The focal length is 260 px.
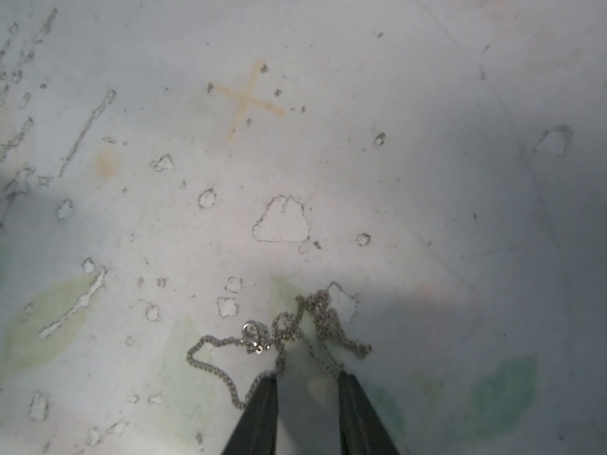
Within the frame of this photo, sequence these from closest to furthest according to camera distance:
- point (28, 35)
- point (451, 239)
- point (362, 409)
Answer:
point (362, 409), point (451, 239), point (28, 35)

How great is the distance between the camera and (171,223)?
4.21 inches

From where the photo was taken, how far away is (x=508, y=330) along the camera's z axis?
9.1 cm

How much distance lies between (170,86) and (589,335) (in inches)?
7.03

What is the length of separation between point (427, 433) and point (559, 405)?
4.5 cm

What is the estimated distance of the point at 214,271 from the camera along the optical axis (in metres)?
0.104

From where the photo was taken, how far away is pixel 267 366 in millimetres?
99

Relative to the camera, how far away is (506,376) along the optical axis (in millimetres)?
90

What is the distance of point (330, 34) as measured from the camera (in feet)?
0.349

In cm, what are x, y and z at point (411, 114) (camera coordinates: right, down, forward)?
(4.1, -3.9, 10.1)

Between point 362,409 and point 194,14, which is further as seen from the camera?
point 194,14

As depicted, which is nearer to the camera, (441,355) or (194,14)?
(441,355)

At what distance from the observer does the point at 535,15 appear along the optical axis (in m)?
0.099

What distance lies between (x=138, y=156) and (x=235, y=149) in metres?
0.042

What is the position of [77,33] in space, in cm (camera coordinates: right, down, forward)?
(-10.1, -8.0, 11.8)

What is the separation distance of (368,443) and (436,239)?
6.5 centimetres

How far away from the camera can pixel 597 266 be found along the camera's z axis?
3.53 inches

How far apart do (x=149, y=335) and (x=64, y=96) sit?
0.105 meters

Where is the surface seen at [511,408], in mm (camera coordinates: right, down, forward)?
(72, 58, 89)

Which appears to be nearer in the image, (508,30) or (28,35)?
(508,30)

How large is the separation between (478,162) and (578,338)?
0.065m

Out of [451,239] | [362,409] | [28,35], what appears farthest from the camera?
[28,35]

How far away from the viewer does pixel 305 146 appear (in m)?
0.104
